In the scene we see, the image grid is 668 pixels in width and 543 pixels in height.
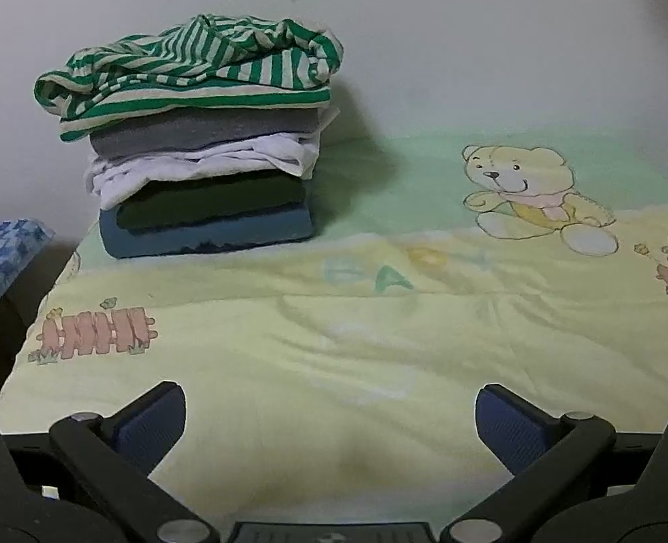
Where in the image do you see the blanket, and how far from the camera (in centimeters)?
(402, 340), 39.3 centimeters

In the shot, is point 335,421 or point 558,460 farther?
point 335,421

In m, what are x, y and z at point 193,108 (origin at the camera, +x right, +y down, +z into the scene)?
(-0.124, -0.143, 0.407)

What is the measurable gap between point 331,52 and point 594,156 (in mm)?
455

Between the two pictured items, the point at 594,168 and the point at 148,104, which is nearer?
the point at 148,104

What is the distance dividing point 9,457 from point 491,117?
71.4cm

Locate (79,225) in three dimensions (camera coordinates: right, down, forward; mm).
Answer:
(-407, -73, 716)

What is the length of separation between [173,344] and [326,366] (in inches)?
5.25

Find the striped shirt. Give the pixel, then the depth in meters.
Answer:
[194, 66], 0.389 meters

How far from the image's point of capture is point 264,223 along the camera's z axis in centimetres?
48.7

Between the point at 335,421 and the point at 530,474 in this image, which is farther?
the point at 335,421

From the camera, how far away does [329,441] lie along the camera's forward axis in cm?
32.5

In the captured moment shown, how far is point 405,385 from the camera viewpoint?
358mm

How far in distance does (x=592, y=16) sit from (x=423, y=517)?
0.677 meters

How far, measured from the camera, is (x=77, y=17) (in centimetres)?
52.7

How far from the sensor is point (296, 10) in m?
0.565

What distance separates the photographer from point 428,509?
27.7 centimetres

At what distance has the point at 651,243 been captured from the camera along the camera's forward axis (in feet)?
1.557

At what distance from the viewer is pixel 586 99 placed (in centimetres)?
64.9
